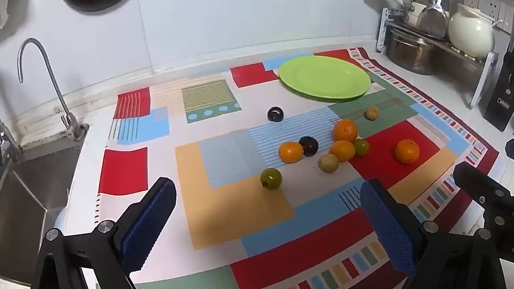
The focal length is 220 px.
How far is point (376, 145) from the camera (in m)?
0.341
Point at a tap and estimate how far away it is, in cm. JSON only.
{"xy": [77, 130], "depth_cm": 37.1}
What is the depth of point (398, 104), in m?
0.445
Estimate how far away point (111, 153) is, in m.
0.309
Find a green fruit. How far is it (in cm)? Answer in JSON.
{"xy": [271, 178], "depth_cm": 27.2}
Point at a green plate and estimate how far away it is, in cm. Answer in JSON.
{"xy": [316, 76], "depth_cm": 53.2}
